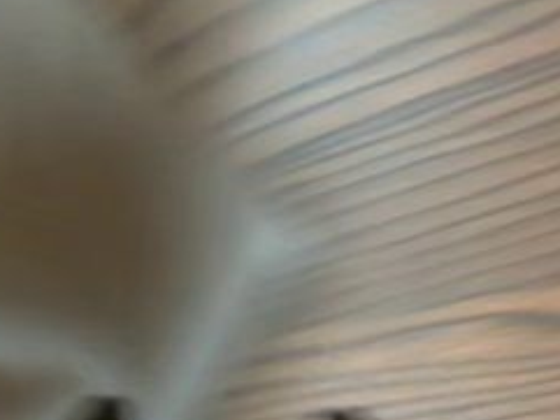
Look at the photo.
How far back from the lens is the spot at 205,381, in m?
0.248
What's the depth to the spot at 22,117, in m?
0.228
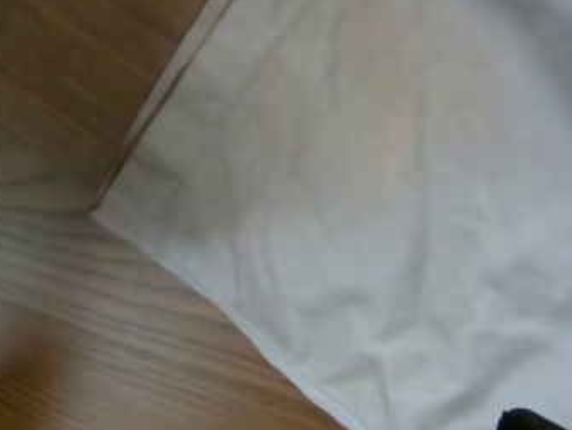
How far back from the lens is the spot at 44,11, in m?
0.236
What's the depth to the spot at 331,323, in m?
0.311
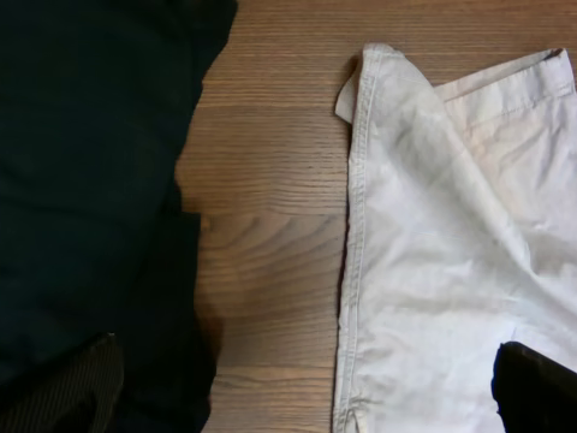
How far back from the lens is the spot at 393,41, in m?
0.320
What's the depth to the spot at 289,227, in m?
0.321
